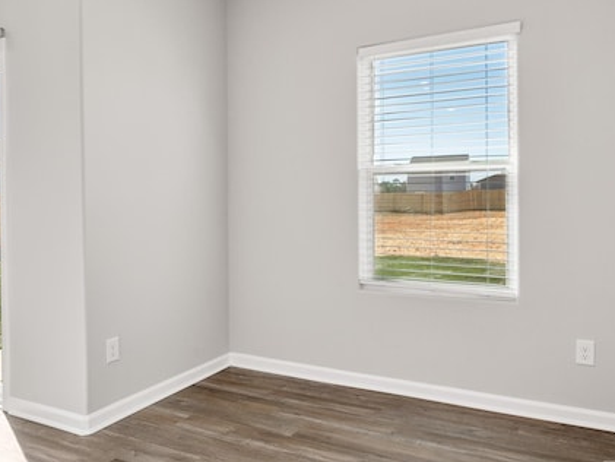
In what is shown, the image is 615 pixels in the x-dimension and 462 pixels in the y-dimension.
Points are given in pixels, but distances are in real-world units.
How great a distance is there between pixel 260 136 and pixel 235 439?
1963 millimetres

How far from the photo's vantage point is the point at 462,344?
300 centimetres

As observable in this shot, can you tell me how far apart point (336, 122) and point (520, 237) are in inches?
50.7

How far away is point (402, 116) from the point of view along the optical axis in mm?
3155

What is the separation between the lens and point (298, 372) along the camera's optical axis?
3459mm

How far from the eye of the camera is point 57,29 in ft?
8.54

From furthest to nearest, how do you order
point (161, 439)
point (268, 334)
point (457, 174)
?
point (268, 334)
point (457, 174)
point (161, 439)

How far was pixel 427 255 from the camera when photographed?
3.13m

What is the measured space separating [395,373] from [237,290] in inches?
48.7

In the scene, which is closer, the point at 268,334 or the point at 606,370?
the point at 606,370

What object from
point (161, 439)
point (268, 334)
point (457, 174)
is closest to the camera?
point (161, 439)

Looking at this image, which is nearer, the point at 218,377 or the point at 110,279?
the point at 110,279

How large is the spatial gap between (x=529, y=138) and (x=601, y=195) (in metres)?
0.45

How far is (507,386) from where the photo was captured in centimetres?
290

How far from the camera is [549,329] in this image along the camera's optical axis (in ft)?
9.18

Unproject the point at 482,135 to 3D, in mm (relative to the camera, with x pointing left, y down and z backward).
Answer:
(-975, -534, -2948)

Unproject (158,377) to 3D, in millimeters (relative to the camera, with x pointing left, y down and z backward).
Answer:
(892, 878, -3066)

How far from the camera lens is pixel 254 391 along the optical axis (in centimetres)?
320

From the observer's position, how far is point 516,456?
238cm

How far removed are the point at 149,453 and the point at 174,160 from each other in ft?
5.54

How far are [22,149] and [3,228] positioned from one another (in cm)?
46

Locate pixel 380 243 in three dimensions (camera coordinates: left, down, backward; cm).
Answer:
(-45, 8, -327)

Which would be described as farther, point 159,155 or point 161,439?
point 159,155
